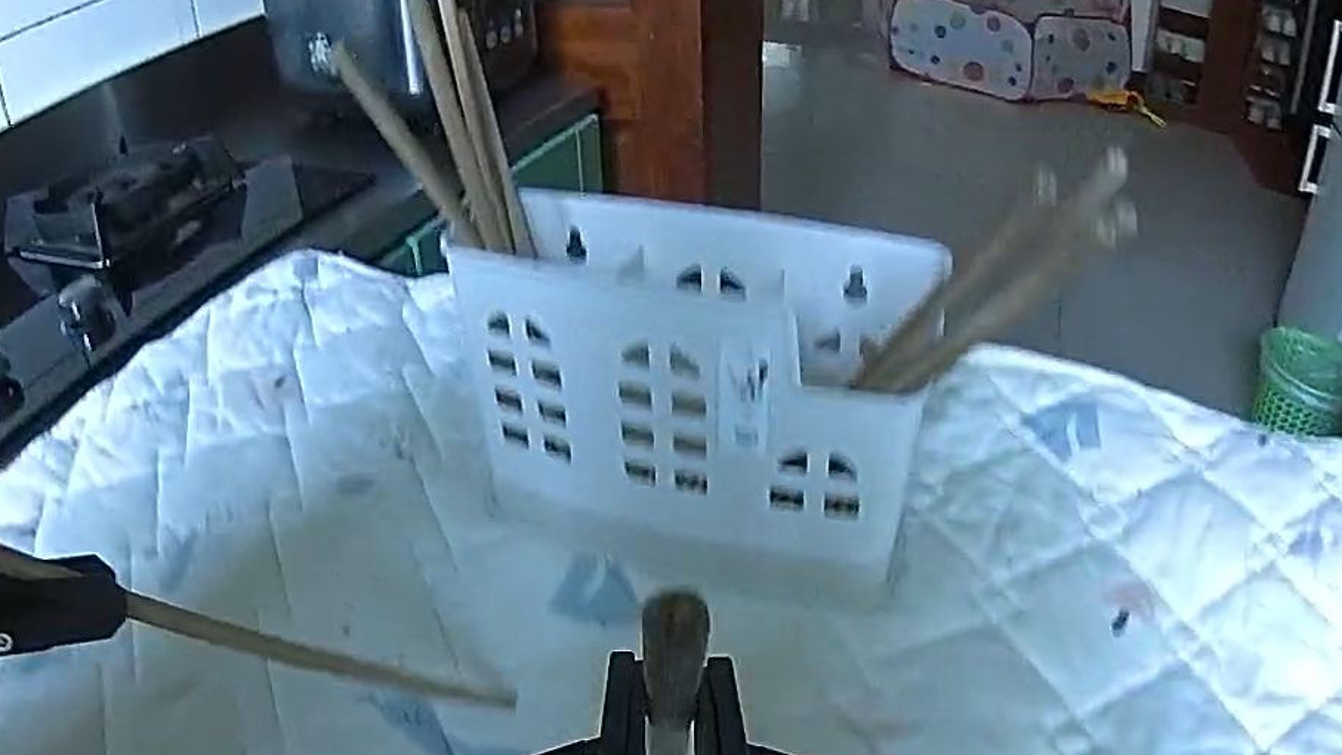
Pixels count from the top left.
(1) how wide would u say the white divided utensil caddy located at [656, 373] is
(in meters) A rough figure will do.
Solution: 0.19
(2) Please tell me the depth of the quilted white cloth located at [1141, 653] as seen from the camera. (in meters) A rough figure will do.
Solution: 0.35
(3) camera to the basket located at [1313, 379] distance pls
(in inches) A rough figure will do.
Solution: 59
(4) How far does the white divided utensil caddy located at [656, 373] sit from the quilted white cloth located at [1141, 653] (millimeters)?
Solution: 241
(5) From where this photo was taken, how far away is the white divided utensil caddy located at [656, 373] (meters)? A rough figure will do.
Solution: 0.34
